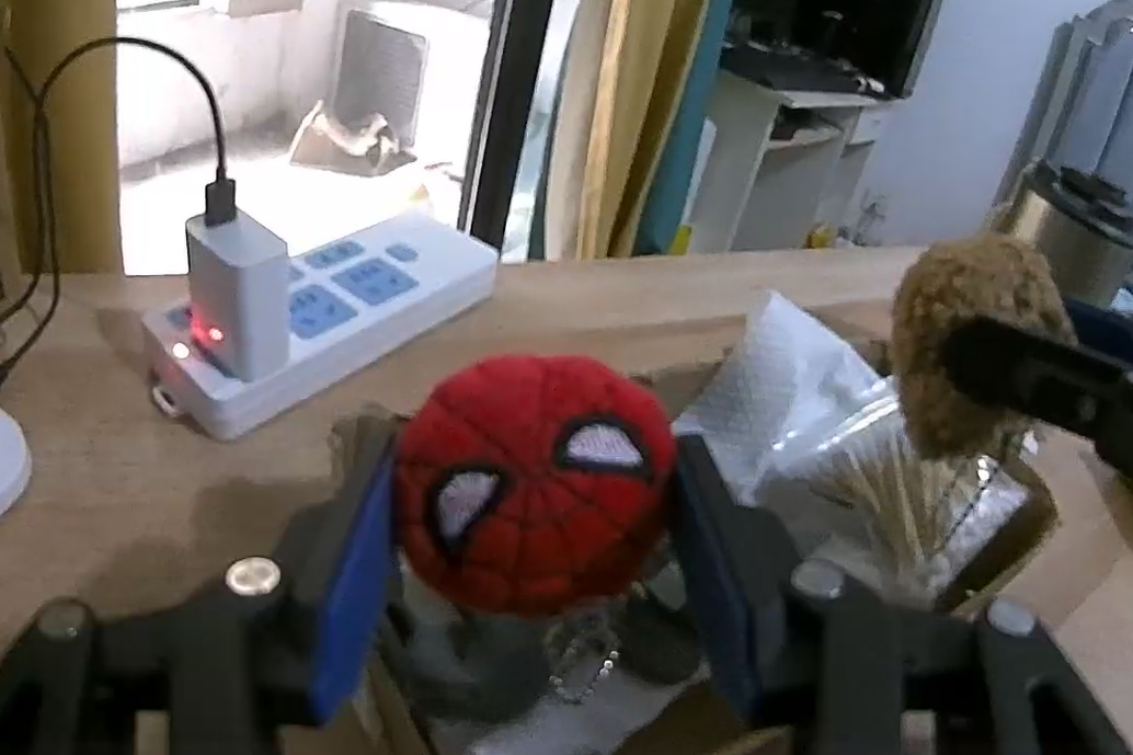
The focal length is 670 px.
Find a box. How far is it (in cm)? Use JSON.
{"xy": [696, 735], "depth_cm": 18.4}
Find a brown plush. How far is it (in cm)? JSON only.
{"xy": [987, 275], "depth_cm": 14.2}
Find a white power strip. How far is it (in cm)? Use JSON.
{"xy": [385, 285], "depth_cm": 33.3}
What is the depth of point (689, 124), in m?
1.12
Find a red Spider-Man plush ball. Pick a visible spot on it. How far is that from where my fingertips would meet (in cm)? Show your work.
Where the fingertips would meet: at (528, 460), depth ≈ 13.1 cm
Red Spider-Man plush ball: at (531, 473), depth ≈ 10.1 cm
Forward = object depth − fingertip depth = 10.1 − 13.1 = -3.0 cm
Right of the fingertips ≈ 0.1 cm
Down from the fingertips ≈ -0.6 cm
Total distance = √(forward² + right² + down²) = √((-3.0)² + 0.1² + (-0.6)²) = 3.1 cm
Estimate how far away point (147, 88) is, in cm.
187.2
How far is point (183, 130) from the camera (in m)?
2.03
